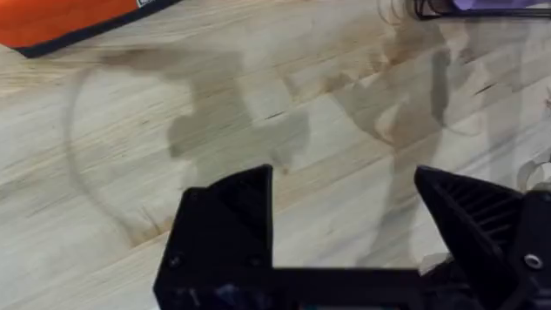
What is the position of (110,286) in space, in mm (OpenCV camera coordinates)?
(-219, 174, 418)

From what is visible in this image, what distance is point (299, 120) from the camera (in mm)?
477

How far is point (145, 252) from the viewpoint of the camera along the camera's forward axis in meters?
0.427

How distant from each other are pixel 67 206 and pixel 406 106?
0.522 meters

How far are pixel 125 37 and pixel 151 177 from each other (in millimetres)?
179

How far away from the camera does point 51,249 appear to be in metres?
0.391

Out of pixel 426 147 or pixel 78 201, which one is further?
pixel 426 147

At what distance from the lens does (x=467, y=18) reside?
1.822 feet

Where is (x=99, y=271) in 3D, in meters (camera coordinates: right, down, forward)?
(-0.230, 0.152, 0.411)

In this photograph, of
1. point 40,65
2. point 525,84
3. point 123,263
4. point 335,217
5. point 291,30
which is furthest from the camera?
point 525,84

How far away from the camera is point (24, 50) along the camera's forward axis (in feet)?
1.144

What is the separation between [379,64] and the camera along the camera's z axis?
0.510 metres

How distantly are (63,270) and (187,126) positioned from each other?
240mm

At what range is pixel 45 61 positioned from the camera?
36.8 centimetres

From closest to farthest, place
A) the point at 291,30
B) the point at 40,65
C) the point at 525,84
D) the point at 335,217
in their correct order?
the point at 40,65 → the point at 291,30 → the point at 335,217 → the point at 525,84

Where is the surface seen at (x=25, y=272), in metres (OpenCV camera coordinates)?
(-0.307, 0.144, 0.385)

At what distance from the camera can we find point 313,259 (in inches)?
20.23

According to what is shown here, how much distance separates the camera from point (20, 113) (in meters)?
0.366

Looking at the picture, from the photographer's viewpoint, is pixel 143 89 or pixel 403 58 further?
pixel 403 58

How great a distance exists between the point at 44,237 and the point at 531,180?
0.861 metres

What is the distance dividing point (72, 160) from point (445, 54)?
593mm

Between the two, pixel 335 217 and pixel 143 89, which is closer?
pixel 143 89

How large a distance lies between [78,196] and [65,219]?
0.033 metres
